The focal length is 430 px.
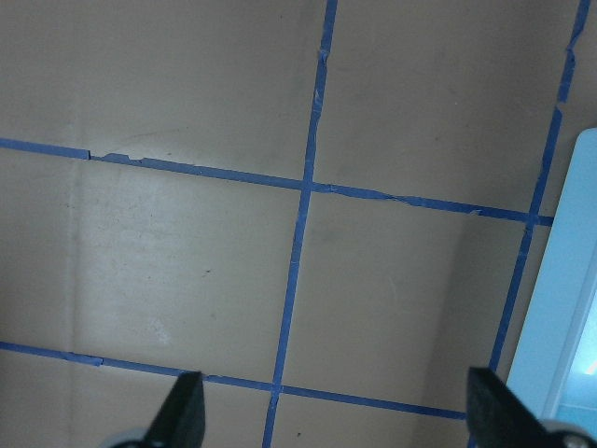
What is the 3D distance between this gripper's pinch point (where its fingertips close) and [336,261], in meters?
0.313

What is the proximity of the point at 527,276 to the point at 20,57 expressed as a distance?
57.8cm

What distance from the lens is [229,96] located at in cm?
44.1

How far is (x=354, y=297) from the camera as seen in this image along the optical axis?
47.9cm

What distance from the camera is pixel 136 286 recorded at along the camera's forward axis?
489 millimetres

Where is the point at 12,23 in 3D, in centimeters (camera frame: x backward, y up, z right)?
(-43.7, 20.3, -29.2)

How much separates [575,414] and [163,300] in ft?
1.597

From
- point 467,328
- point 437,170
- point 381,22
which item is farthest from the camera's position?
point 467,328

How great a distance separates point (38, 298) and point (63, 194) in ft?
0.420

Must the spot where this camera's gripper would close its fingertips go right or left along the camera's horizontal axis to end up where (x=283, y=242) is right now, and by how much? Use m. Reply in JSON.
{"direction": "left", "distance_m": 0.031}

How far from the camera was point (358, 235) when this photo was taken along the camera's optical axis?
46.5 cm

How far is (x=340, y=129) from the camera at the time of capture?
442mm

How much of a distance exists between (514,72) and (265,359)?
0.401 metres

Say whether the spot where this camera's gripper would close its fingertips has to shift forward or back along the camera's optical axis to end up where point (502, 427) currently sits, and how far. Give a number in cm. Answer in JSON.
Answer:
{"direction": "back", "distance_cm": 4.2}

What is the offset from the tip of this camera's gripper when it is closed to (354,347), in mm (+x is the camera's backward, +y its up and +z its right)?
(-331, -82, 50)

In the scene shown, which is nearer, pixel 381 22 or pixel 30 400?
pixel 381 22

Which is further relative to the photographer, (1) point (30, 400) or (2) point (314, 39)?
(1) point (30, 400)

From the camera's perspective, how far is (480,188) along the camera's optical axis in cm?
44.8

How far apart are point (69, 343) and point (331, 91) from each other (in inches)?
16.31

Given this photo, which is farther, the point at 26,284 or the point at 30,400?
the point at 30,400

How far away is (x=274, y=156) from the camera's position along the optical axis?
1.481 feet

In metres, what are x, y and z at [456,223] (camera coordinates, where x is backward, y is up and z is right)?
(-0.457, 0.001, 0.164)

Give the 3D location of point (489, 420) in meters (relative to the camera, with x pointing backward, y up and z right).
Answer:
(-0.127, -0.058, 0.055)

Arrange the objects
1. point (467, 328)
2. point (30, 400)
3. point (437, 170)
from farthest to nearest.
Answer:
point (30, 400) > point (467, 328) > point (437, 170)

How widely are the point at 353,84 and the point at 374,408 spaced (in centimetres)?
36.4

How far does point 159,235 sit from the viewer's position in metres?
0.475

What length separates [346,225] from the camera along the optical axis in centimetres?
46.3
